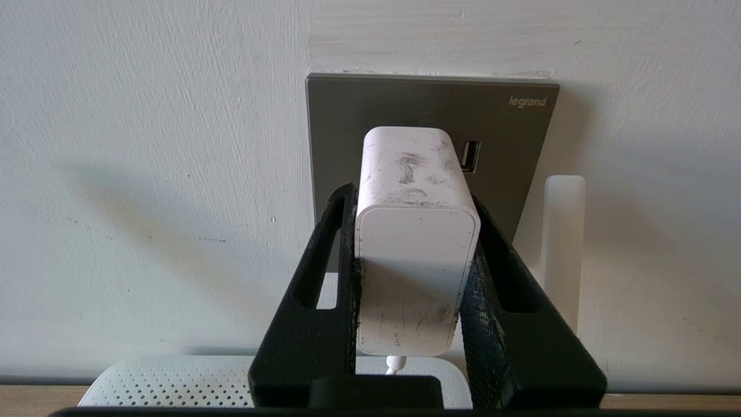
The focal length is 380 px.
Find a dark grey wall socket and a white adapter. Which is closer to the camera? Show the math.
Dark grey wall socket: pixel (492, 113), depth ≈ 13.8 cm
White adapter: pixel (418, 223), depth ≈ 9.3 cm
Depths: 9.3 < 13.8
Answer: white adapter
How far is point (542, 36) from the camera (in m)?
0.13
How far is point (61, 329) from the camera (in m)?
0.22
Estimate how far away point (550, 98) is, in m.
0.14
